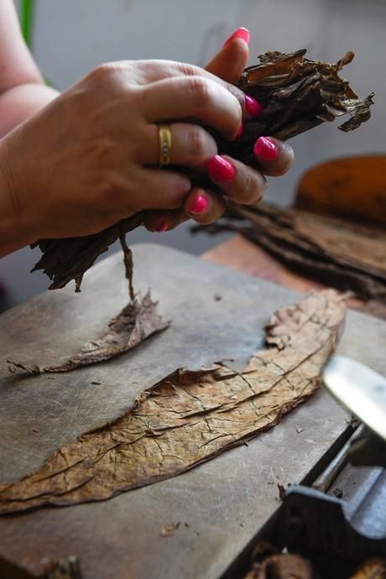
how far the gold ring near (164, 144) from the bundle of dried tobacco leaves near (280, 119)
(Unit: inches) Round it. Digits only.
3
Straight-line distance, the spot at (301, 388) to the spot at (29, 218)? (Unit: inches) Round it. Digits only.
7
How far back from the lens is the spot at (85, 414)? (Unit: inches) Round it. Digits only.
23
Let me know the depth of the bundle of dried tobacco leaves near (280, 119). (Unit: inches) Round it. Digits only.
23
what is distance of the gold ring near (164, 144) to the camera
(Unit: inches) Round it. Digits only.
21
What depth would a depth sensor at the camera report for the spot at (274, 435)? (Unit: inches) Round it. Digits only.
23
how far between the spot at (85, 414) and the spot at (274, 435)
(Unit: inches) Round it. Digits only.
4
